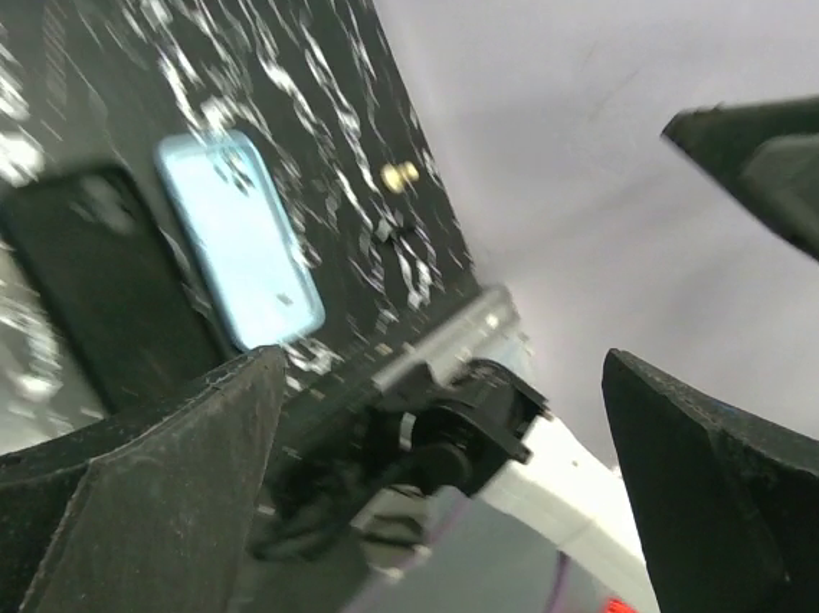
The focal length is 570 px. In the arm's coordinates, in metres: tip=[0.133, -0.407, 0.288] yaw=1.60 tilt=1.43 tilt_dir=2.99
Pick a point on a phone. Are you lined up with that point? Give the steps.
Phone: pixel (222, 190)
Spot straight below the gripper: (56, 461)
Gap right in the image ≈ 0.048 m
Gap up in the image ≈ 0.196 m
Image right, in the arm's axes = (cos(yaw), sin(yaw)) = (cos(1.60), sin(1.60)) = (-0.029, 1.000)
Image up, in the arm's axes = (-sin(yaw), cos(yaw)) = (-1.000, -0.029)
Move = gap right * image right + gap up * image up = 0.048 * (-0.029, 1.000) + 0.196 * (-1.000, -0.029) = (-0.197, 0.042) m
Target = tip + move = (0.133, -0.407) + (-0.197, 0.042) = (-0.064, -0.365) m
Length of the move = sqrt((-0.197)^2 + 0.042^2) = 0.201 m
Lined up (within 0.02 m)? 0.201 >= 0.02, so no
